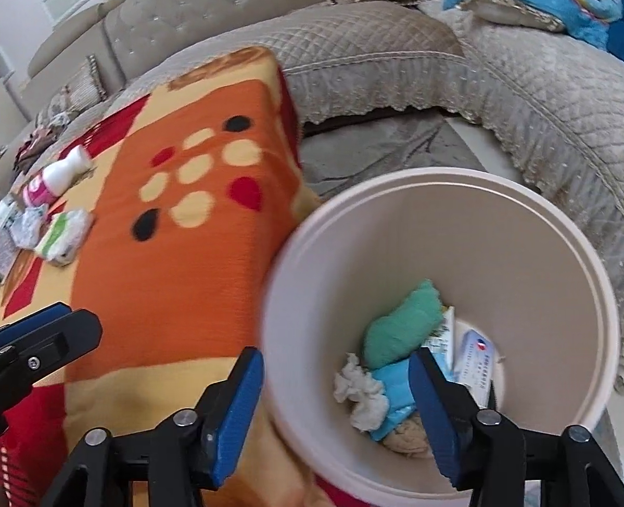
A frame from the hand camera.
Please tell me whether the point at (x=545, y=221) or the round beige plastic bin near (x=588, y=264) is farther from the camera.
That would be the point at (x=545, y=221).
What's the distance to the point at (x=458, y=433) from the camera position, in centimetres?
That's 6.5 centimetres.
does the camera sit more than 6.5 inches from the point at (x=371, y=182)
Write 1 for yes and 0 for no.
1
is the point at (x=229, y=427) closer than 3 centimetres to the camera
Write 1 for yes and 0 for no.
0
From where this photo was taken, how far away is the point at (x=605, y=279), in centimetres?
15.7 centimetres or so.
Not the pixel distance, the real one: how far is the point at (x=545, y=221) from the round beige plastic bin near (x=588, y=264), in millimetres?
About 53 millimetres apart.
